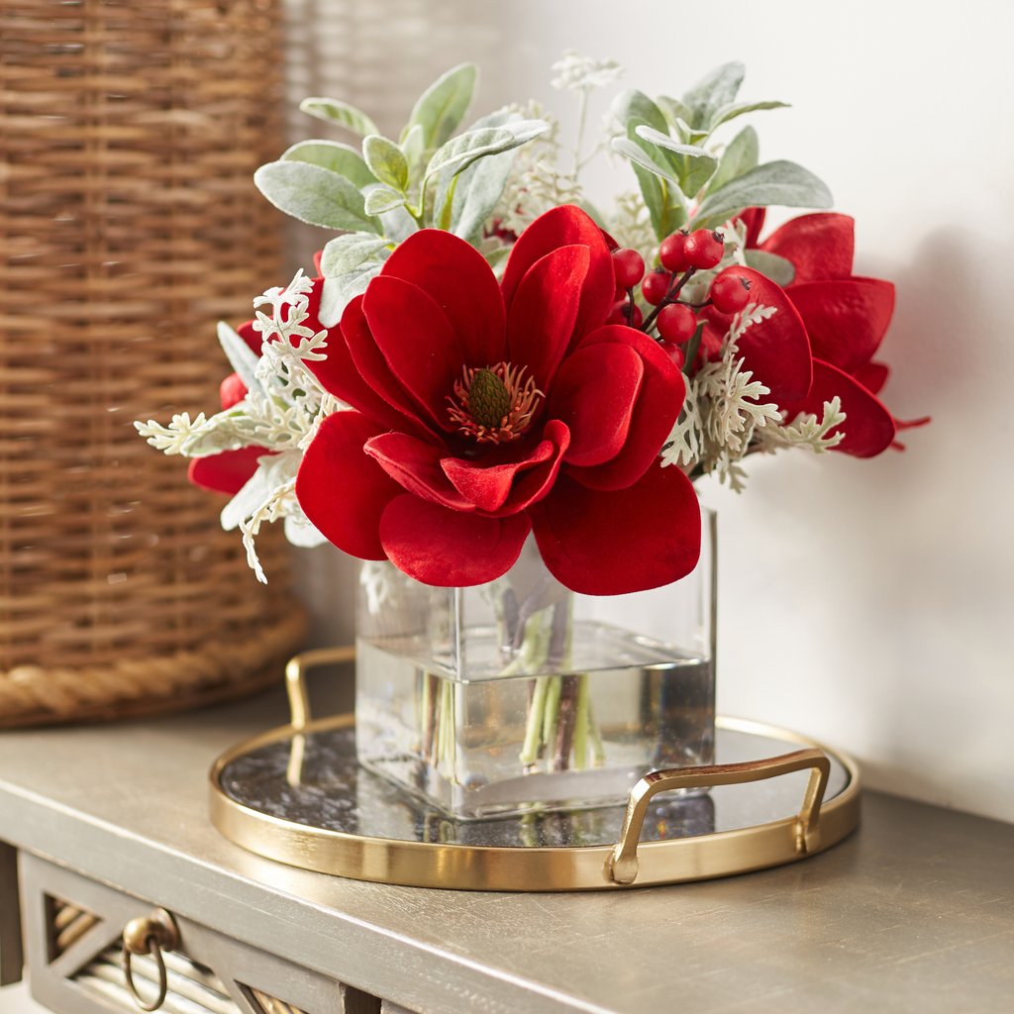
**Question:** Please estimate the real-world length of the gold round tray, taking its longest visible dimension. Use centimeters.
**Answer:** 26.9 cm

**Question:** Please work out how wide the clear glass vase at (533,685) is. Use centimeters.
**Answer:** 11.5 cm

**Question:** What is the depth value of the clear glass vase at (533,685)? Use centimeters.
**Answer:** 86.9 cm

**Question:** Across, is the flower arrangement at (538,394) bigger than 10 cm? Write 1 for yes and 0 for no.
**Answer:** 1

